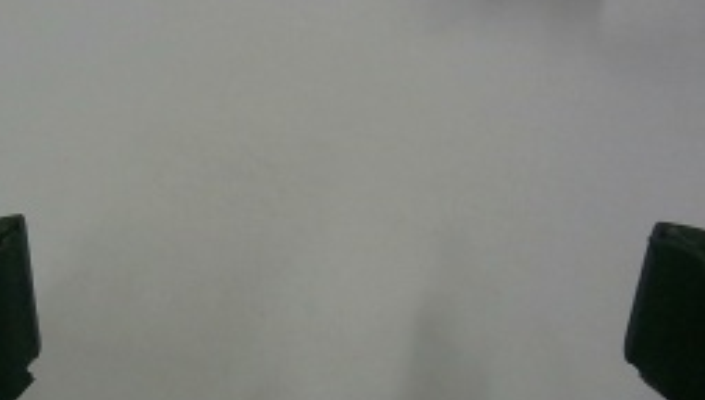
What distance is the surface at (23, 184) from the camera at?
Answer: It's roughly 17.6 centimeters from the lens.
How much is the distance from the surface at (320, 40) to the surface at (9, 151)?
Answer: Close to 12.1 centimeters.
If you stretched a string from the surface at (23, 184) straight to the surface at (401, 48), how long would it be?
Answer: That's roughly 14.6 centimeters.
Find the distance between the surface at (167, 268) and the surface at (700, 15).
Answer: approx 24.8 centimeters
